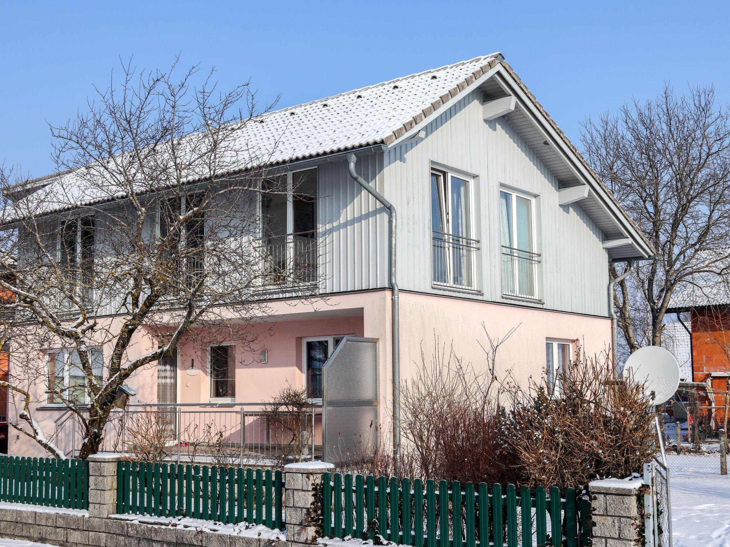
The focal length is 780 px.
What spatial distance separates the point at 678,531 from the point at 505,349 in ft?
19.3

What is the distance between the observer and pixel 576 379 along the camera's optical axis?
8.04 meters

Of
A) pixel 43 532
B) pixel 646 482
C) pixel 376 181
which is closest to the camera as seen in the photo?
pixel 646 482

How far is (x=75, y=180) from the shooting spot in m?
17.9

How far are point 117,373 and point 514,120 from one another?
384 inches

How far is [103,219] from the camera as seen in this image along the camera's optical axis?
1602 cm

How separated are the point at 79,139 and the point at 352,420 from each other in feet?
19.1

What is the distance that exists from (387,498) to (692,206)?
21.0 m

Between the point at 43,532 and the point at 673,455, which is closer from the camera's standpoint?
the point at 43,532

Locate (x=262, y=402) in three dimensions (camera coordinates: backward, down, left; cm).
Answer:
(-1465, 242, 193)

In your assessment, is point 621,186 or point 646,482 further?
point 621,186

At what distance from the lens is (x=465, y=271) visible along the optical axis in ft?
48.1

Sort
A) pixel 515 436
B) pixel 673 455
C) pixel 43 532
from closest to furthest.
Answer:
pixel 515 436, pixel 43 532, pixel 673 455

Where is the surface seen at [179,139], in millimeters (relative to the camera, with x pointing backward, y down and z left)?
(-11766, -2024, 2796)

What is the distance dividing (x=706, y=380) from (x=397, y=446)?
18.3 m

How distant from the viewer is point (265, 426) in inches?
584

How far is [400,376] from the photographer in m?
12.6

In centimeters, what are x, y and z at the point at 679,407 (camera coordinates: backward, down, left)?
(-2200, 376, -884)

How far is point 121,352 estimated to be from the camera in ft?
35.0

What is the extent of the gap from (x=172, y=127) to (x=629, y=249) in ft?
40.7

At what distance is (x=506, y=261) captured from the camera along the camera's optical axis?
622 inches

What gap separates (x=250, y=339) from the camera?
625 inches

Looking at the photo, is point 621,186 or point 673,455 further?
point 621,186
